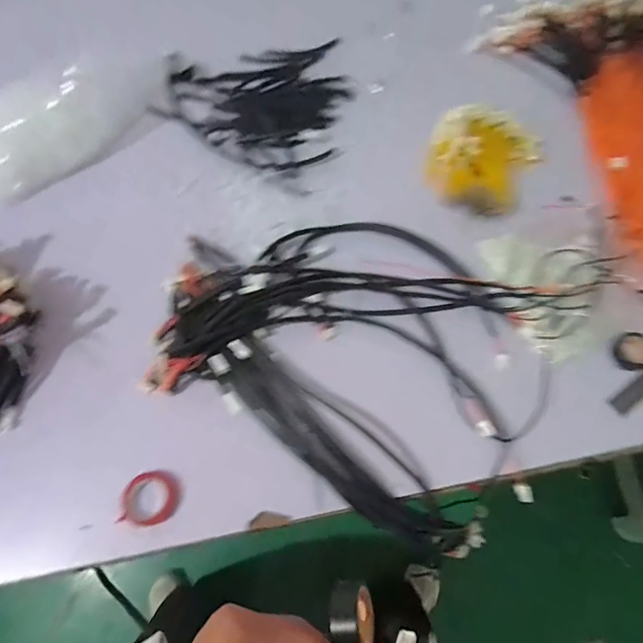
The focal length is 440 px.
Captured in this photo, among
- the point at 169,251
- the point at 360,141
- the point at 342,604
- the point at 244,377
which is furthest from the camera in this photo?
the point at 360,141

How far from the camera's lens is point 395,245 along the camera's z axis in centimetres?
65.0

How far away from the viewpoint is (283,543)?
1.15 m

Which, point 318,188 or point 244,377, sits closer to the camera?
point 244,377

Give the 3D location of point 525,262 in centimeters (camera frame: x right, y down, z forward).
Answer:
(28.1, -8.2, 59.9)

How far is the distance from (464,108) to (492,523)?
4.468 feet

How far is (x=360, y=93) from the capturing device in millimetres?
743

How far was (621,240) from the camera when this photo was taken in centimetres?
60.0

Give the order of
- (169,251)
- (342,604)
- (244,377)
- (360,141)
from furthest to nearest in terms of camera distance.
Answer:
(360,141)
(169,251)
(244,377)
(342,604)

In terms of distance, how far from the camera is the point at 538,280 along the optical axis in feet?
1.89

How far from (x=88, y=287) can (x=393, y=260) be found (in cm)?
44.0

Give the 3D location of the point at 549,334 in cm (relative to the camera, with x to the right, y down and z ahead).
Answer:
(29.3, 1.6, 55.9)

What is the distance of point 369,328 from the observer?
584 mm

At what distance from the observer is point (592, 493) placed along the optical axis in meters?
1.26

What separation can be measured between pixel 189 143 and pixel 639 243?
0.68 metres

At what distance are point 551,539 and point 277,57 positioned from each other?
4.993 ft

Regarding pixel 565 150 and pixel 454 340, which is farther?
pixel 565 150

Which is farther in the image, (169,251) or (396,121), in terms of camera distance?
(396,121)

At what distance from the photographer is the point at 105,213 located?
68.3 centimetres

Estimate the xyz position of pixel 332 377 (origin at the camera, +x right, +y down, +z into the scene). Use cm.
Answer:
(1.5, 7.5, 58.2)

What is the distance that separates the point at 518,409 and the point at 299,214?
0.41 metres

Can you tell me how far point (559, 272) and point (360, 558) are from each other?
35.43 inches

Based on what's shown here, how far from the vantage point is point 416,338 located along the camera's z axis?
57.7cm
